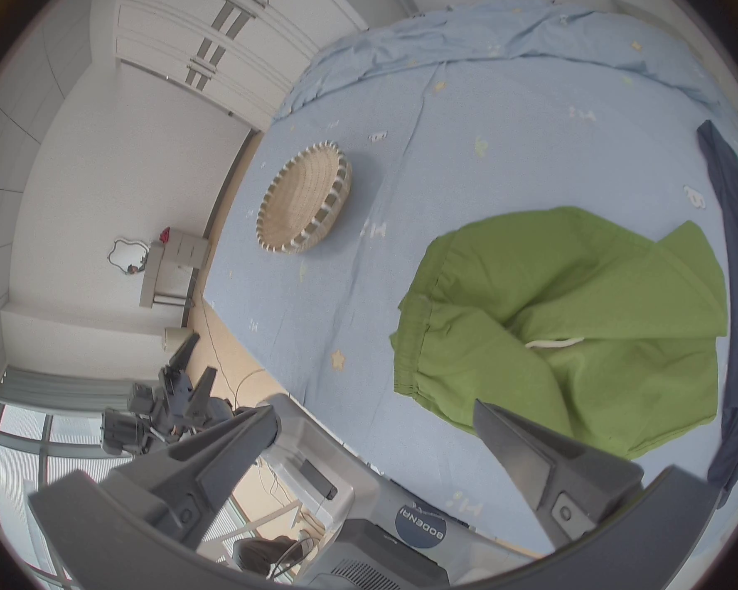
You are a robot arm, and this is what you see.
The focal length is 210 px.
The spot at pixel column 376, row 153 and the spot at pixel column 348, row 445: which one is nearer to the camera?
the spot at pixel column 348, row 445

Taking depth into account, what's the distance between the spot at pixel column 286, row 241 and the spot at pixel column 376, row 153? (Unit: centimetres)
28.4 cm

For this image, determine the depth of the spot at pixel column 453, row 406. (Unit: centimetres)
19.0 cm

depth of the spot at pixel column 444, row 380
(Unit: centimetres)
19.4 cm

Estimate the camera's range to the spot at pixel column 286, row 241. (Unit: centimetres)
48.8 cm

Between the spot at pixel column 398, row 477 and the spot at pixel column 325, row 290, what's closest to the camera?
the spot at pixel column 398, row 477

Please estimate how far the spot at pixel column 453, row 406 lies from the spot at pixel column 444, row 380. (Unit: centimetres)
2.9 cm

